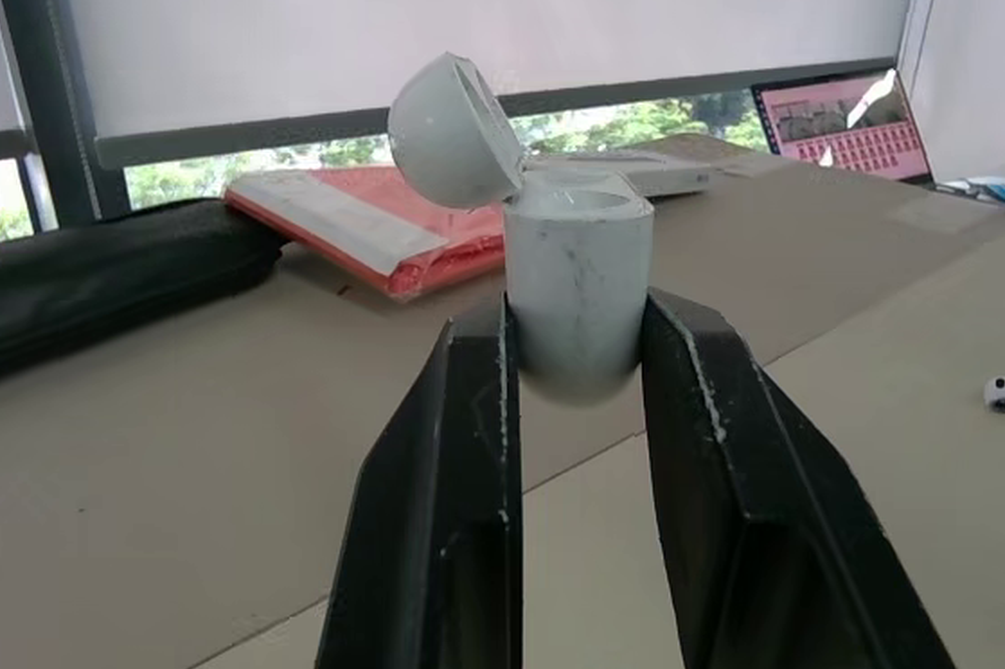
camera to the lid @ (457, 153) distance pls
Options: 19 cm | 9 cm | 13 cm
9 cm

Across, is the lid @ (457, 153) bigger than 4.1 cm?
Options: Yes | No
No

